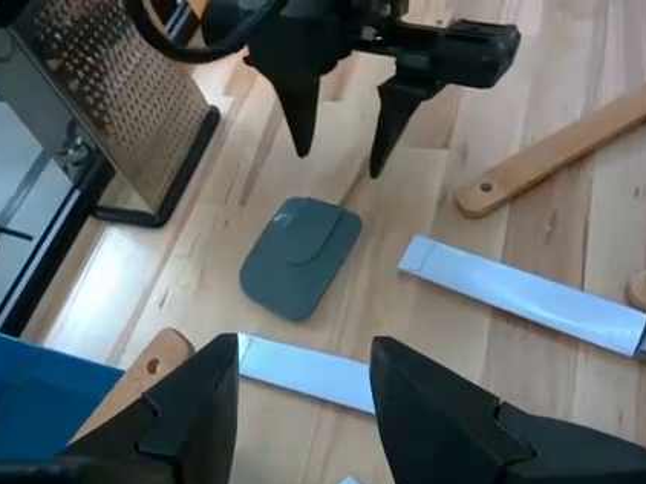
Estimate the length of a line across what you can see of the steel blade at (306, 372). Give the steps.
Actual size ≈ 2.7 cm
Endpoints: (301, 393), (313, 350)
Size in the image = √((313 − 301)² + (393 − 350)²) = 45 px
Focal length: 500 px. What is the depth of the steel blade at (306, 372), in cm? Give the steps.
Distance = focal length × actual size / size in the image = 500 × 2.7 / 45 = 30.0 cm
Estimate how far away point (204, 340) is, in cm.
33.5
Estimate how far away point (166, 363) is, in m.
0.242
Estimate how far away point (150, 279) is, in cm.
37.6
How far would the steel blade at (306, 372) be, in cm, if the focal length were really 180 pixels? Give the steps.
Distance = focal length × actual size / size in the image = 180 × 2.7 / 45 = 10.8 cm
